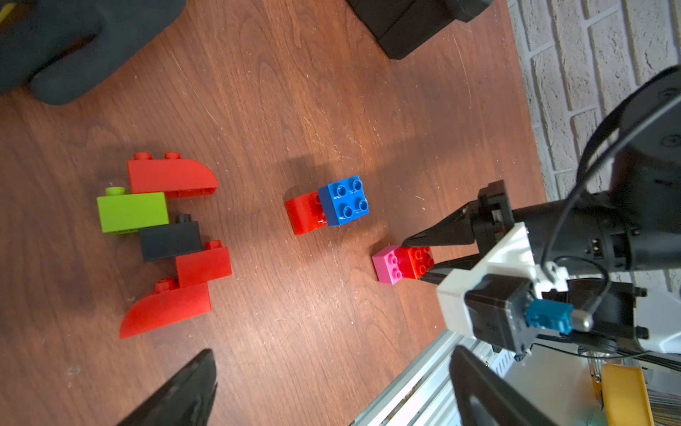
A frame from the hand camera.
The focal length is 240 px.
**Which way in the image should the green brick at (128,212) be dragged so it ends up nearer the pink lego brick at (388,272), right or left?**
Right

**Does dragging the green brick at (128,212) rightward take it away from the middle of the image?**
No

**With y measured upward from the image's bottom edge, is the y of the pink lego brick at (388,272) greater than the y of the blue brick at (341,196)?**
No

